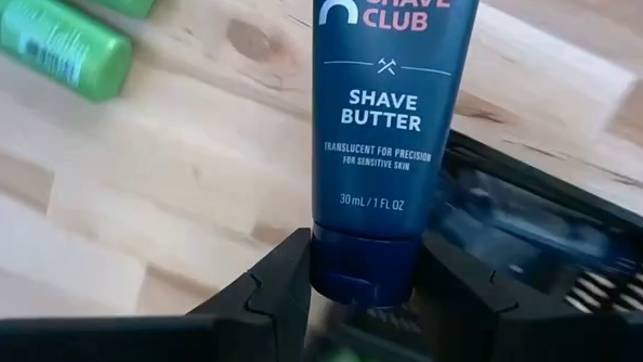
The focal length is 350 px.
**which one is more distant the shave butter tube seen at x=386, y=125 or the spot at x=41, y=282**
The spot at x=41, y=282

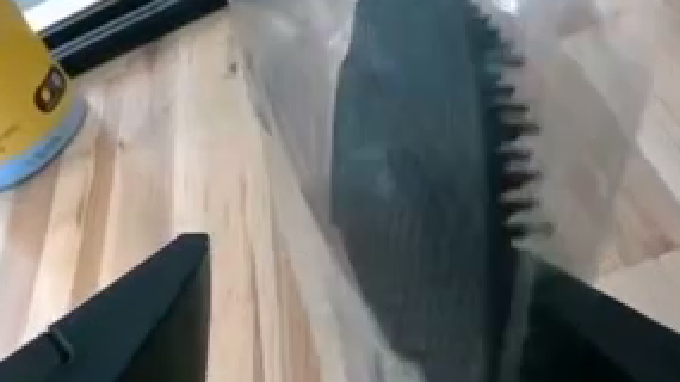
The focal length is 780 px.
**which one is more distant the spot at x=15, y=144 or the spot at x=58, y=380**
The spot at x=15, y=144

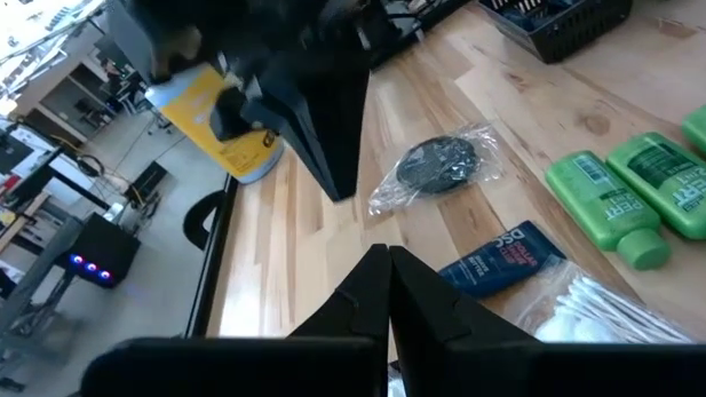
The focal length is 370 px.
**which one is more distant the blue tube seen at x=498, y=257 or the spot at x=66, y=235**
The spot at x=66, y=235

